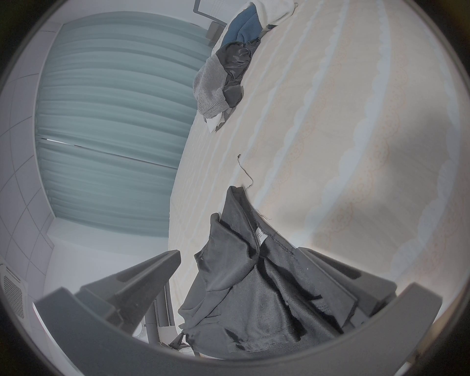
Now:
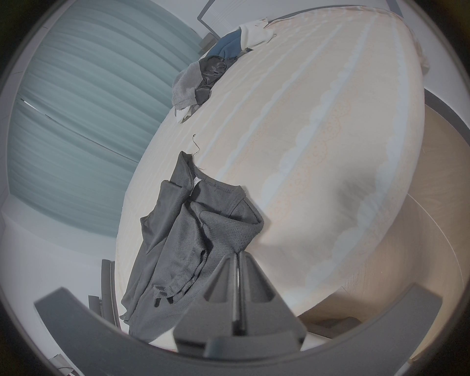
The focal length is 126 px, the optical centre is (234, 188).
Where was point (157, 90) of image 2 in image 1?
[178, 94]
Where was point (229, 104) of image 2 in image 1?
[284, 111]
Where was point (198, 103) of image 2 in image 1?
[231, 106]
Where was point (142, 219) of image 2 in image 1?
[195, 255]
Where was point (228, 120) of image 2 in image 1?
[291, 141]
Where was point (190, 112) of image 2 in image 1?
[223, 119]
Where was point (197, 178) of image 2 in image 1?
[260, 232]
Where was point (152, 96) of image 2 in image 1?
[175, 101]
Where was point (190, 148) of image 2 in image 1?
[238, 176]
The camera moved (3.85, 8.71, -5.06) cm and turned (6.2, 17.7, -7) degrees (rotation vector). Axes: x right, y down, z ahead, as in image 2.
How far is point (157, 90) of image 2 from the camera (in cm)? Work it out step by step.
Match in image 1: (178, 94)
Lens distortion: too large to triangulate
Depth by eye ≈ 104.8 cm
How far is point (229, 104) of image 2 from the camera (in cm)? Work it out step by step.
Match in image 1: (284, 111)
Lens distortion: too large to triangulate
Depth by eye ≈ 23.0 cm
